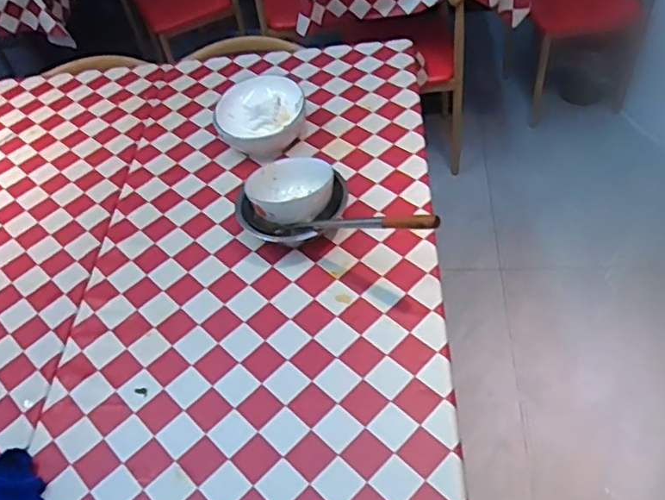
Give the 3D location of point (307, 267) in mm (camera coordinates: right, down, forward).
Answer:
(-41, 30, 1008)

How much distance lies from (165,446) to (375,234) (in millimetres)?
470

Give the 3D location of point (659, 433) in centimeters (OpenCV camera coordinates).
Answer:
(83.5, 46.7, 152.1)

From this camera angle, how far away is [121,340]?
953 millimetres

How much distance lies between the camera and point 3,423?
892 mm

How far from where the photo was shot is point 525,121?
7.693 ft

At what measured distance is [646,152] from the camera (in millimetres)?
2037

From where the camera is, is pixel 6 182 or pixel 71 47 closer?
pixel 6 182

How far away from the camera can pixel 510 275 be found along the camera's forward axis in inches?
72.69

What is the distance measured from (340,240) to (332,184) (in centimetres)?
10.1

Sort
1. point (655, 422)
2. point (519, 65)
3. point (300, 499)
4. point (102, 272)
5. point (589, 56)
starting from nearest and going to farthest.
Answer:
1. point (300, 499)
2. point (102, 272)
3. point (655, 422)
4. point (589, 56)
5. point (519, 65)

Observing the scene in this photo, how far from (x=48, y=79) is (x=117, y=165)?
15.07 inches

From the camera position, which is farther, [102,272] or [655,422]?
[655,422]

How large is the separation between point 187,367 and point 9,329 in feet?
1.089

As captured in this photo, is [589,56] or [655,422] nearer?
[655,422]

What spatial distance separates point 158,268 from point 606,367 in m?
1.250

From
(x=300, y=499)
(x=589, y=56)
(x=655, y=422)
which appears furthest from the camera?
(x=589, y=56)

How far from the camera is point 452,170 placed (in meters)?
2.109

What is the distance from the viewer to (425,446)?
0.781m

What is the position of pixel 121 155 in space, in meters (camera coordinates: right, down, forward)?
(-0.445, -0.198, 1.256)

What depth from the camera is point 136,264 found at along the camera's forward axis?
3.472 ft

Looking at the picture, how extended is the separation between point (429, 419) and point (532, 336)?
102.6 cm

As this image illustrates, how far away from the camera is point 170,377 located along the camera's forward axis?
0.904 meters
